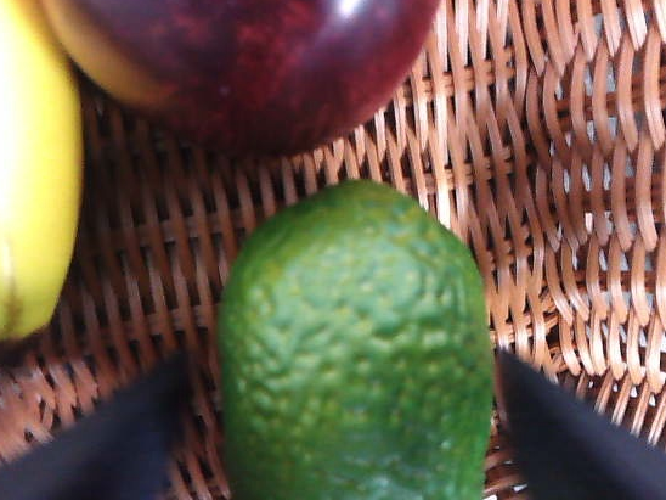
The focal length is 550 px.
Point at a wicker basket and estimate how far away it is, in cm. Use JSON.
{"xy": [602, 118], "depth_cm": 12.3}
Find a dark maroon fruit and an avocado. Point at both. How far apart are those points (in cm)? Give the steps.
Dark maroon fruit: at (250, 34), depth ≈ 7.5 cm
Avocado: at (353, 302), depth ≈ 8.5 cm
Gap in the image plane ≈ 4.0 cm
Depth gap = 8.5 - 7.5 = 1.0 cm
Straight-line distance = sqrt(gap in the image plane^2 + depth gap^2) = sqrt(4.0^2 + 1.0^2) = 4.1 cm
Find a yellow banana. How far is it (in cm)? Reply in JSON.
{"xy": [6, 155], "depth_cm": 9.1}
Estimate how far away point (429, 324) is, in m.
0.087
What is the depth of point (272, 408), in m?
0.087
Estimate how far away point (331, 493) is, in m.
0.088
